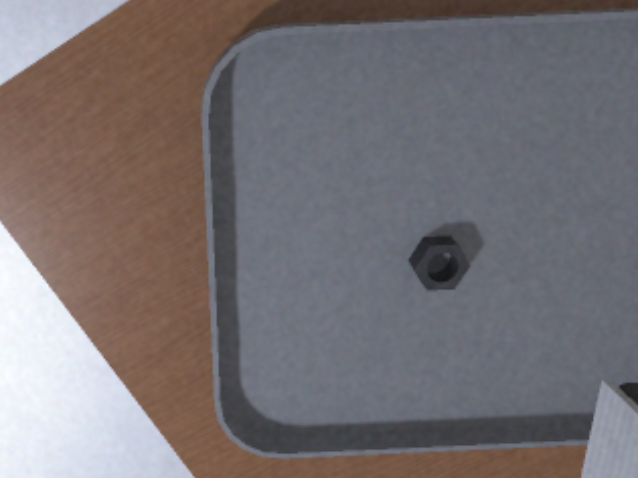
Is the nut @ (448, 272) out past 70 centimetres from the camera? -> No.
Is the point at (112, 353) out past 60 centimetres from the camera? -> No.
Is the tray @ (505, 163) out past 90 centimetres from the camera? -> No.
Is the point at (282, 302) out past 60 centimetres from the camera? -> No.
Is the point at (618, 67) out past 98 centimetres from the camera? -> No.
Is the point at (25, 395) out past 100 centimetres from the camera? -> No.
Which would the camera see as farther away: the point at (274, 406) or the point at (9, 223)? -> The point at (274, 406) is further away.
